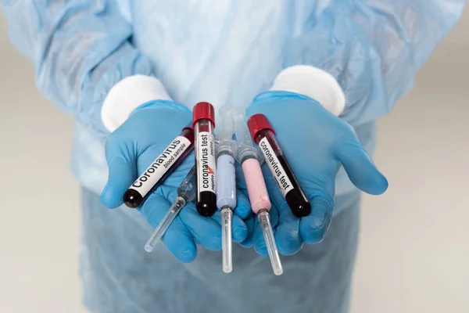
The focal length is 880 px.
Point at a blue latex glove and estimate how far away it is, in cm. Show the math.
Position in the image: (310, 165)
Endpoints: (310, 99), (310, 243)
Size in the image = 243 - 99 = 144 px
Real size ≈ 11.6 cm
Distance from the camera = focal length * real size / size in the image = 880 * 11.6 / 144 = 70.9 cm
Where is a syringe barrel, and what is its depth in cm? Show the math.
Position in the image: (226, 181)
Endpoints: (225, 154), (226, 205)
Size in the image = sqrt((226 - 225)^2 + (205 - 154)^2) = 51 px
Real size ≈ 4.0 cm
Distance from the camera = focal length * real size / size in the image = 880 * 4.0 / 51 = 69.0 cm
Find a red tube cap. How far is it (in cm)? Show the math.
Position in the image: (259, 124)
Endpoints: (248, 125), (270, 124)
Size in the image = sqrt((270 - 248)^2 + (125 - 124)^2) = 22 px
Real size ≈ 1.8 cm
Distance from the camera = focal length * real size / size in the image = 880 * 1.8 / 22 = 72.0 cm
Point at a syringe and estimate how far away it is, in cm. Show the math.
Position in the image: (226, 184)
Endpoints: (226, 106), (226, 271)
Size in the image = 271 - 106 = 165 px
Real size ≈ 13.0 cm
Distance from the camera = focal length * real size / size in the image = 880 * 13.0 / 165 = 69.3 cm
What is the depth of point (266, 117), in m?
0.742
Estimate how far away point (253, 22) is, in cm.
76.7
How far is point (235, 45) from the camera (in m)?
0.769
